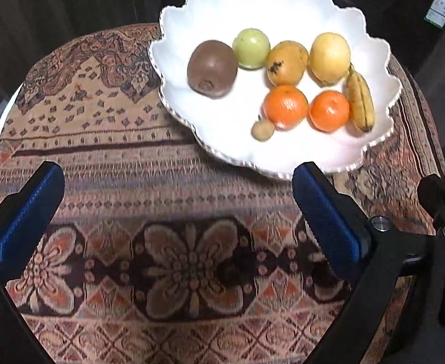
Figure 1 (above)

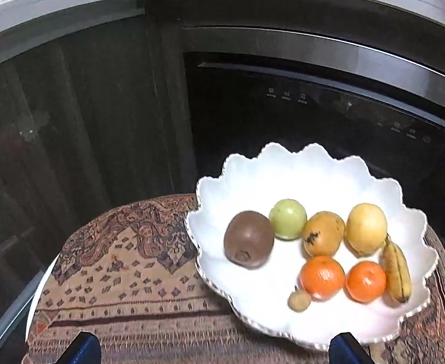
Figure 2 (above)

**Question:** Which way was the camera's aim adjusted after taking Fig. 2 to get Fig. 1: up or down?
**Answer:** down

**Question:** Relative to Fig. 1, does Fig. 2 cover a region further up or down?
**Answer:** up

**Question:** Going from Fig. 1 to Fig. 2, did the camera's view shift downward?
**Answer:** no

